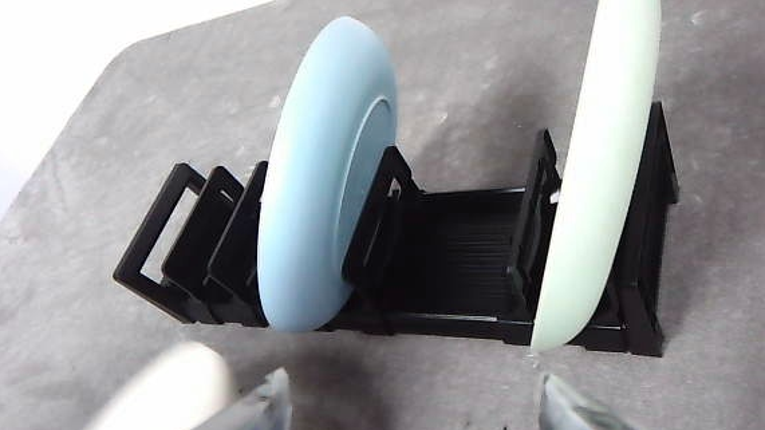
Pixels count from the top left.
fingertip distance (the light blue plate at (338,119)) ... 207 millimetres
